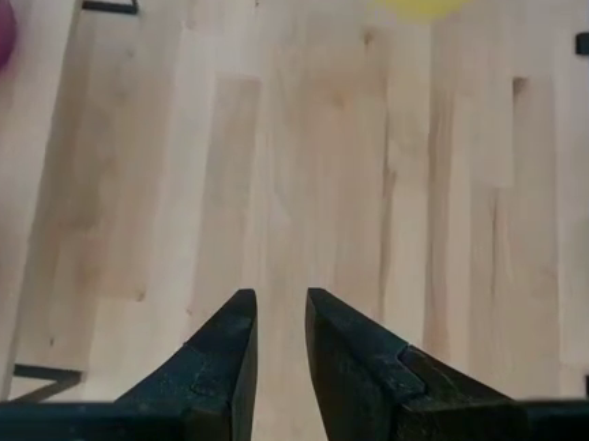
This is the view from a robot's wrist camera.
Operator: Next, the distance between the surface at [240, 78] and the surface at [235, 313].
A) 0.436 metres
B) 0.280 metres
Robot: A
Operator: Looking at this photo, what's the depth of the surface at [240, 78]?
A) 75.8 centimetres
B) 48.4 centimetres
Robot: B
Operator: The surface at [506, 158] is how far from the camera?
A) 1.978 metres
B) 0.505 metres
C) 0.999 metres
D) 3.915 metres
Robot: B
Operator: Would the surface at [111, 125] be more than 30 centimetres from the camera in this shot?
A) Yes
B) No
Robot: A
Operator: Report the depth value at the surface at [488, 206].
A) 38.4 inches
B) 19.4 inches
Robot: B
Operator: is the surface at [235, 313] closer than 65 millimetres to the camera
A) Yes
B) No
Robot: B
